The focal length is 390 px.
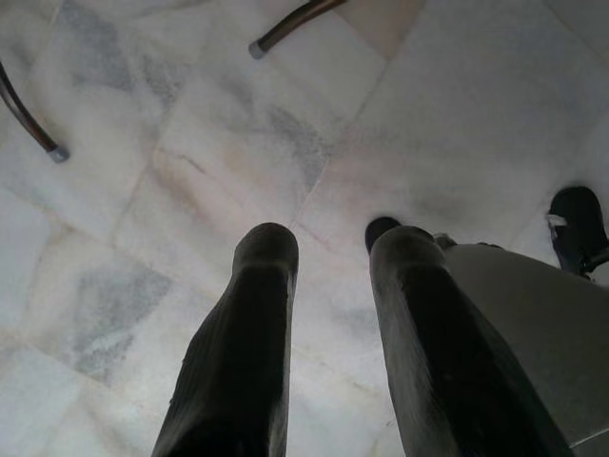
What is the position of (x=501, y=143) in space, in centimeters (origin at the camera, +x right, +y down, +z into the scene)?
(29.4, -12.7, 58.4)

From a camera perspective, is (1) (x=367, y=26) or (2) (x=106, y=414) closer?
(1) (x=367, y=26)

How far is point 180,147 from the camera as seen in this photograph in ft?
2.134

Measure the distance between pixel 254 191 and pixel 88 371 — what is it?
45.0 centimetres

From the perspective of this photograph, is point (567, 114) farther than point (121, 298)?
No

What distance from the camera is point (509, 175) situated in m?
0.586

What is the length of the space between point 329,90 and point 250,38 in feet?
0.511

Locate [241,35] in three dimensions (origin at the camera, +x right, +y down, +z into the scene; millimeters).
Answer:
(-107, -311, 628)

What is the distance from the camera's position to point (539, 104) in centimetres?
57.5

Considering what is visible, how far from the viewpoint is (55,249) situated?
685 millimetres

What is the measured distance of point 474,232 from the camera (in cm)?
59.9

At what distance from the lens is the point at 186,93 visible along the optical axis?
2.120 ft

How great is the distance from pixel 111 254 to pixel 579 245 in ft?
2.438

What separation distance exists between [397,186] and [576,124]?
27.4 cm

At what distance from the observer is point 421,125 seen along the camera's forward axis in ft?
1.962

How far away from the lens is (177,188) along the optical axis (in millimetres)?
648

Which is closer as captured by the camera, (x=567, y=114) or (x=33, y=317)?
(x=567, y=114)

